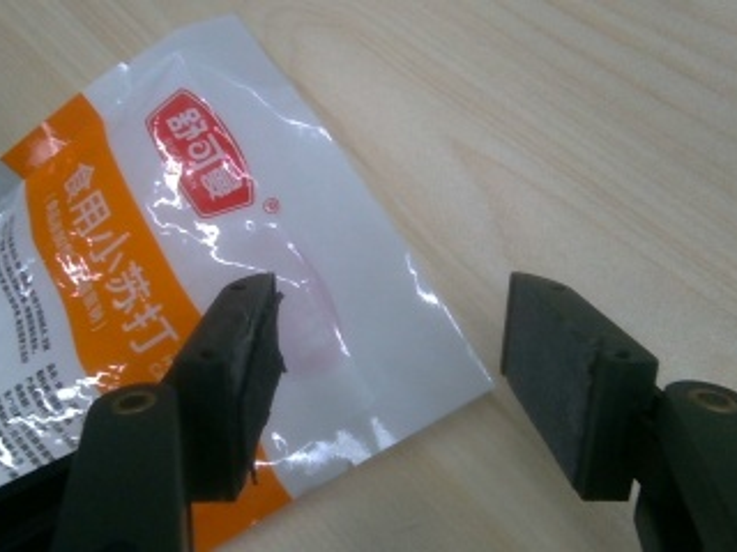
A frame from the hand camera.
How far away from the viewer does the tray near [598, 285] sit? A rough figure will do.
I'd need a view that shows the tray, and this one doesn't.
Give the pixel coordinates of the pouch.
[206, 231]
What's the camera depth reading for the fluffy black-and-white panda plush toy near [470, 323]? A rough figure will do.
No fluffy black-and-white panda plush toy in view, so I can't say.
